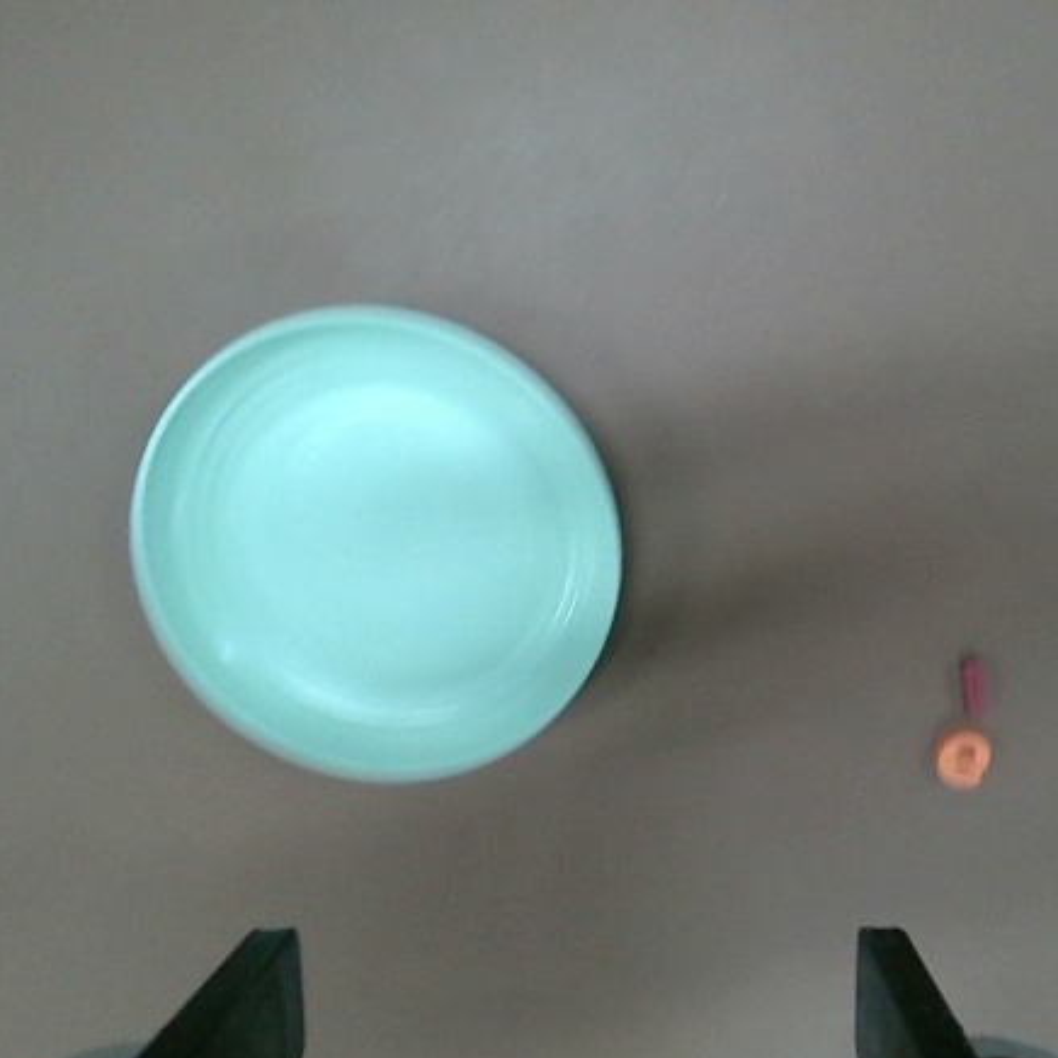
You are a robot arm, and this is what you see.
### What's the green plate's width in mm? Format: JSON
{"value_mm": 196}

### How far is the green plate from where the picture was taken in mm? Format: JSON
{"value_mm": 402}

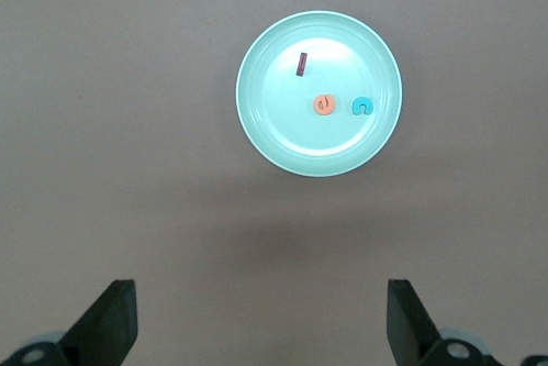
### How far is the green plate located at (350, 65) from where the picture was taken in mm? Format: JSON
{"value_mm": 522}

